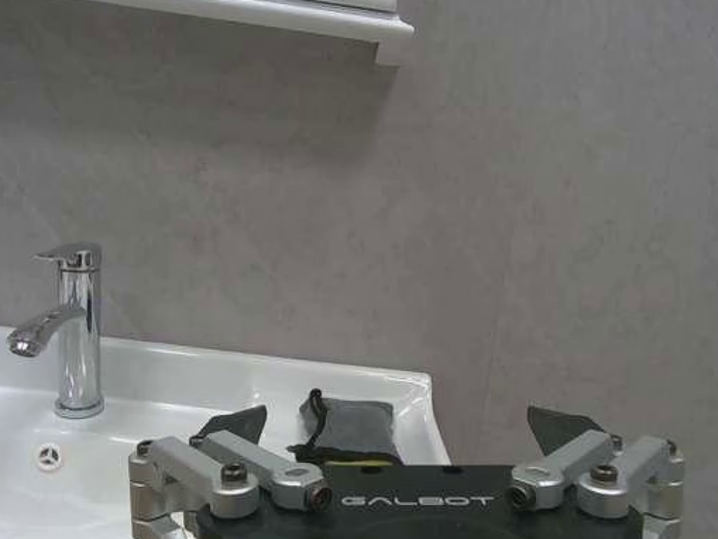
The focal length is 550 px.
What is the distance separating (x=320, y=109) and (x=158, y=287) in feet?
0.95

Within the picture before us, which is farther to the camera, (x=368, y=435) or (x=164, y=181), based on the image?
(x=164, y=181)

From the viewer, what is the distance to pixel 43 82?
0.63 metres

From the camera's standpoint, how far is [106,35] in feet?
2.04

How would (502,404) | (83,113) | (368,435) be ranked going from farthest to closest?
(502,404) > (83,113) > (368,435)

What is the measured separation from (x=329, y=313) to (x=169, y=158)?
26.2 centimetres

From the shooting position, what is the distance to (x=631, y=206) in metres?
0.67

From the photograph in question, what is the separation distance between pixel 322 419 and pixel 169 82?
416 millimetres

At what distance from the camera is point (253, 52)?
0.63 meters

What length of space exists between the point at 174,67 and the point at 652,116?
0.57 meters

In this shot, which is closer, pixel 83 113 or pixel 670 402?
pixel 83 113

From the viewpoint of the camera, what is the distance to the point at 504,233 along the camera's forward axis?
2.197 ft

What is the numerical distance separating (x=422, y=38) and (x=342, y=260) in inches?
10.77

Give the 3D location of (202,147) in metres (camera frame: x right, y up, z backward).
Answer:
(-0.182, 0.142, -0.643)

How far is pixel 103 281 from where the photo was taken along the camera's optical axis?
2.172ft

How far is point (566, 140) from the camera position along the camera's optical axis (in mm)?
654

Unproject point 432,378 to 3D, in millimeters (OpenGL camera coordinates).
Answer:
(94, -141, -694)

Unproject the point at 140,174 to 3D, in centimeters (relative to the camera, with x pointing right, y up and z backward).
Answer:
(-25.5, 11.1, -64.5)

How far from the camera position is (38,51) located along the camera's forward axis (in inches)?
24.56

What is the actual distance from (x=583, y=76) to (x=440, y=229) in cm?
24.5

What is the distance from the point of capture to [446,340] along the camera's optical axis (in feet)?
2.25

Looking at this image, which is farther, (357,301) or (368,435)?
(357,301)

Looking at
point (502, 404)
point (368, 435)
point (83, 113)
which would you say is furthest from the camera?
point (502, 404)
